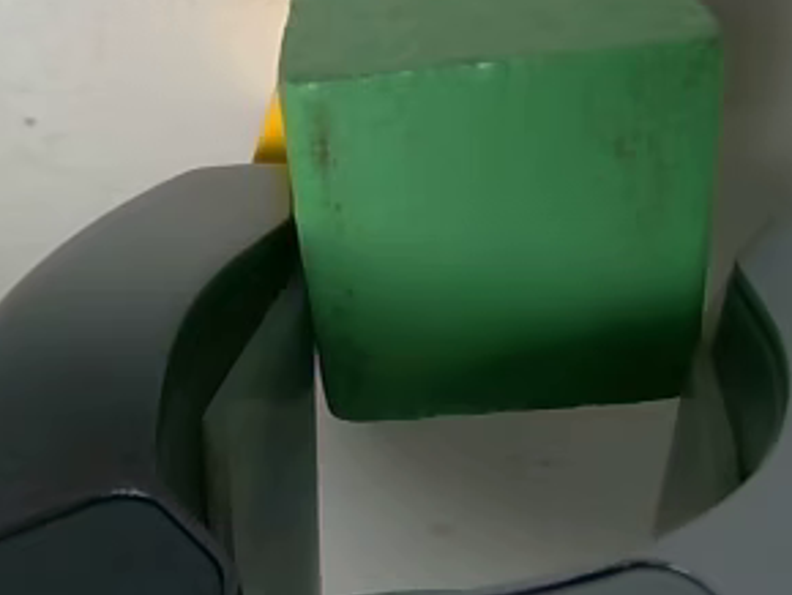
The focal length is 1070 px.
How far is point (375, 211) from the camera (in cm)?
9.7
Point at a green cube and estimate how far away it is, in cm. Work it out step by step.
Position in the image: (501, 105)
Edges: (296, 197), (715, 155)
Size in pixels = sqrt((715 - 296)^2 + (197 - 155)^2) = 421 px
Real size: about 3.7 cm
Distance = focal length * real size / size in pixels = 1070 * 3.7 / 421 = 9.4 cm
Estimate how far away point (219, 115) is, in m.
0.183
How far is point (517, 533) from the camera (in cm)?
22.6
